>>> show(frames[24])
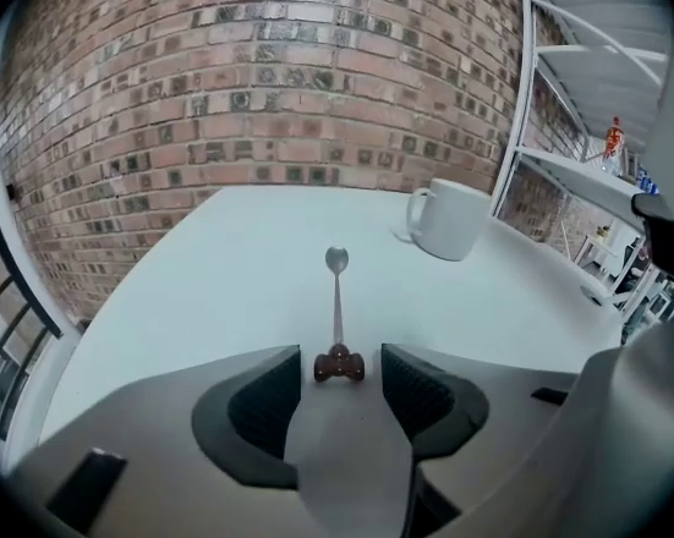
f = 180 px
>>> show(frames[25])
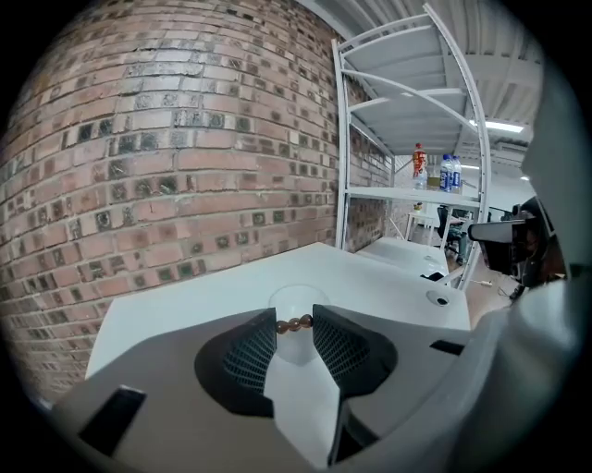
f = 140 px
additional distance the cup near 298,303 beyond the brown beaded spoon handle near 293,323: 2.7 in
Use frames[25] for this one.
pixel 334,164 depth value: 25.5 in
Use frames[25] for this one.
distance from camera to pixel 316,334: 4.0 in
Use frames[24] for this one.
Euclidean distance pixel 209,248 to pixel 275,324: 5.7 in
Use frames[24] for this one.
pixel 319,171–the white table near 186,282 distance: 16.3 in
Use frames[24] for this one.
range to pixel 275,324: 5.5 in
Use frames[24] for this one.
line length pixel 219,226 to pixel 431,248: 12.3 in
